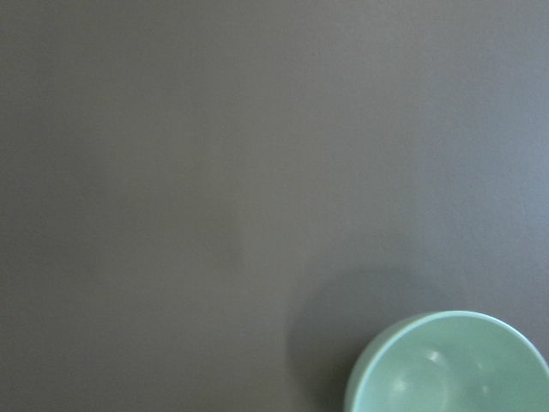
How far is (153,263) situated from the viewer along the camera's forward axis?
0.27 m

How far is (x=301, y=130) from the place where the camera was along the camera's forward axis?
291mm

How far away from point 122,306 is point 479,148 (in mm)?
286

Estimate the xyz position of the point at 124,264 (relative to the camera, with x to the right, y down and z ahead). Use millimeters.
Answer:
(-99, 37, 265)

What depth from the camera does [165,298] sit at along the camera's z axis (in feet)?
0.87

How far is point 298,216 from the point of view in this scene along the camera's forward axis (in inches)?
11.26

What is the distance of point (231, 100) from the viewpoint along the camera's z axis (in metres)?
0.28

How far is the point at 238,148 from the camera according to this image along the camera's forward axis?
0.929ft

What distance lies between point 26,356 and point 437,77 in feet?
1.14

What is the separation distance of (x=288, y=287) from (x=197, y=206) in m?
0.09

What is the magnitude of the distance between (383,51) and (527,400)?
0.840 ft

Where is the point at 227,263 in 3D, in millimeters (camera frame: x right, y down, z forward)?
(-33, 38, 276)

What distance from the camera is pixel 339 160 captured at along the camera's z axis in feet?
0.96

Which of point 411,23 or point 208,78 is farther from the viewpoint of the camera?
point 411,23

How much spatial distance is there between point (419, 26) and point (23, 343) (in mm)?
359

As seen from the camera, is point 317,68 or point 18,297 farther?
point 317,68

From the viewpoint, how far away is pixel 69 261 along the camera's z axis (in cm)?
26.1

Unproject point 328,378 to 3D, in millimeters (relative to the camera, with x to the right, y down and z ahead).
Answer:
(38, 119, 279)

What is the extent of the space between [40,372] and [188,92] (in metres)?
0.21

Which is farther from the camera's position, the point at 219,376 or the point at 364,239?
the point at 364,239

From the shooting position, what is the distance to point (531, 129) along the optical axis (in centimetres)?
31.7
